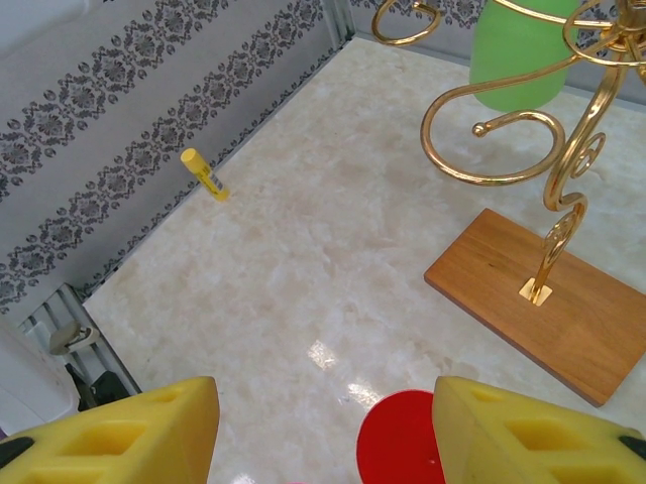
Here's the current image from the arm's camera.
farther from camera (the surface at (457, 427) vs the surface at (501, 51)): surface at (501, 51)
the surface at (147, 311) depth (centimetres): 60
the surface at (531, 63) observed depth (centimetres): 28
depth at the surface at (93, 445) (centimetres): 7
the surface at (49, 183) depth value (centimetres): 59
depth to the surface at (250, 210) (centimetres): 64
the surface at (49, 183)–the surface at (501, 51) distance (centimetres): 62
